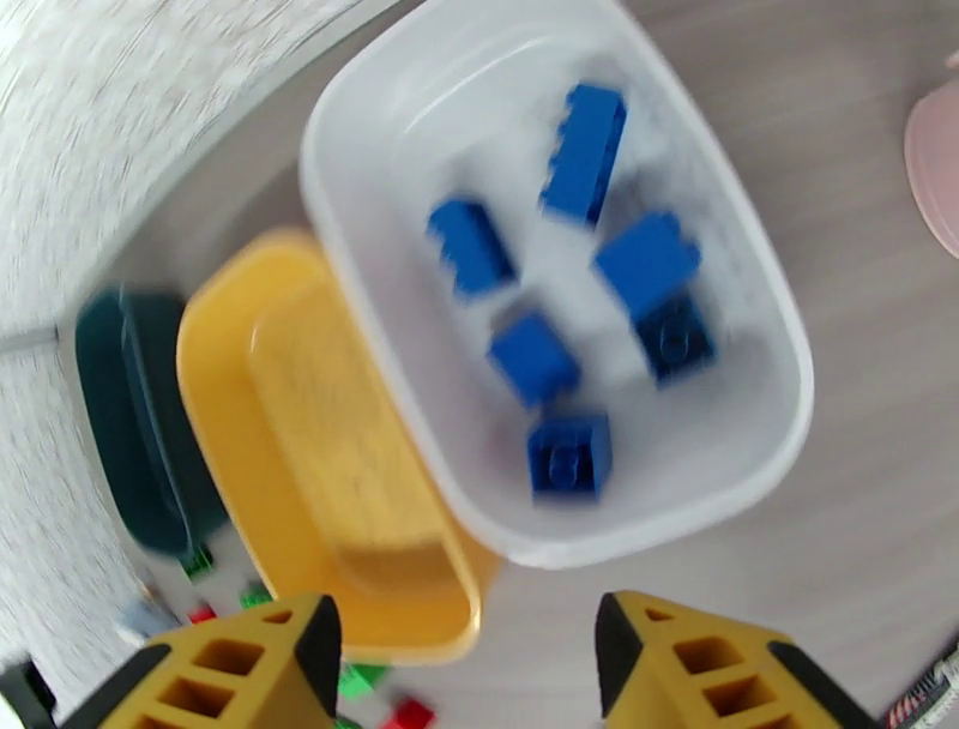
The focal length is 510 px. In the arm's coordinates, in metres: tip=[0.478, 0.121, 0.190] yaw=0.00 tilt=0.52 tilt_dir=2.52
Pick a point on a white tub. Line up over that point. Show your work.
White tub: at (721, 481)
Spot straight below the gripper: (625, 409)
Error right in the image ≈ 0.048 m
Error up in the image ≈ -0.009 m
Image right, in the arm's axes = (cos(yaw), sin(yaw)) = (cos(0.00), sin(0.00)) = (1.000, 0.000)
Image up, in the arm's axes = (-sin(yaw), cos(yaw)) = (0.000, 1.000)
Move = error right · image right + error up · image up = 0.048 · (1.000, 0.000) + (-0.009) · (0.000, 1.000) = (0.048, -0.009) m
Target = tip + move = (0.478, 0.121) + (0.048, -0.009) = (0.526, 0.112) m
Length of the move = √(0.048² + (-0.009)²) = 0.049 m
Already lined up (within 0.02 m)? 0.049 ≥ 0.02, so no
